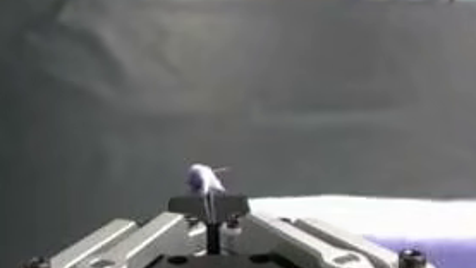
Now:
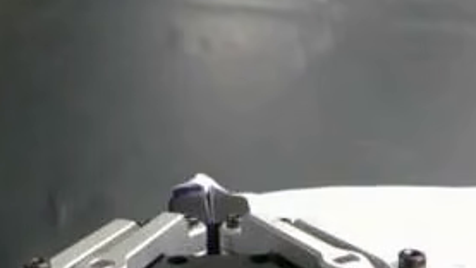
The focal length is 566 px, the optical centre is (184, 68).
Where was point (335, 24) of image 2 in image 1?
[257, 126]
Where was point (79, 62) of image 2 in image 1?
[11, 199]
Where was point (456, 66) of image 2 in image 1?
[368, 162]
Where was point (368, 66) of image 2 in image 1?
[288, 171]
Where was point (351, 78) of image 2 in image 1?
[272, 188]
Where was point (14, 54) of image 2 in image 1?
out of view
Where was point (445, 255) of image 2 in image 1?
out of view
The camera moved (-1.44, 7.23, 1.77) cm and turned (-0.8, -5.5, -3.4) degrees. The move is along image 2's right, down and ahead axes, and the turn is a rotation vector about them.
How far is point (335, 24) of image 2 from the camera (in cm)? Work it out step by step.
Match in image 1: (257, 126)
Lens distortion: small
Corrected for the turn = (257, 126) rotated by (0.8, 5.5, 3.4) degrees = (310, 125)
Disparity in y = 125 - 24 = 101 px
Pixels from centre = 125 - 68 = 57 px
Depth = (focal length * move down - pixels from centre * move ahead) / disparity = (566 * 7.23 - 57 * 1.77) / 101 = (4092.18 - 100.89) / 101 = 3991.29 / 101 = 39.5 cm
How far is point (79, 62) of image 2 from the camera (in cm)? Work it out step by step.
Match in image 1: (11, 199)
Lens distortion: small
Corrected for the turn = (11, 199) rotated by (0.8, 5.5, 3.4) degrees = (62, 179)
Disparity in y = 179 - 62 = 117 px
Pixels from centre = 179 - 68 = 111 px
Depth = (focal length * move down - pixels from centre * move ahead) / disparity = (566 * 7.23 - 111 * 1.77) / 117 = (4092.18 - 196.47) / 117 = 3895.71 / 117 = 33.3 cm
